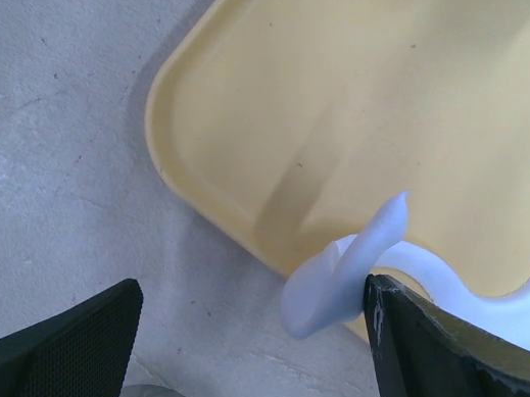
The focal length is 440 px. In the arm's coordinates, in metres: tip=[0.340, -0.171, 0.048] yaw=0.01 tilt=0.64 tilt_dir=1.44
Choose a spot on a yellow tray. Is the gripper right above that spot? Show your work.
Yellow tray: pixel (460, 83)
Spot straight below the gripper: (252, 255)
Offset right in the picture: about 0.086 m
Offset up in the picture: about 0.070 m
Picture right, in the arm's axes = (cos(yaw), sin(yaw)) = (cos(0.01), sin(0.01)) = (1.000, 0.010)
Picture up, in the arm's axes = (-sin(yaw), cos(yaw)) = (-0.010, 1.000)
Move = offset right * picture right + offset up * picture up = 0.086 * (1.000, 0.010) + 0.070 * (-0.010, 1.000) = (0.085, 0.071) m
Goal = tip + move = (0.340, -0.171) + (0.085, 0.071) = (0.425, -0.100) m
Distance to move = sqrt(0.085^2 + 0.071^2) = 0.111 m
Lined up (within 0.02 m)? 0.111 >= 0.02, so no
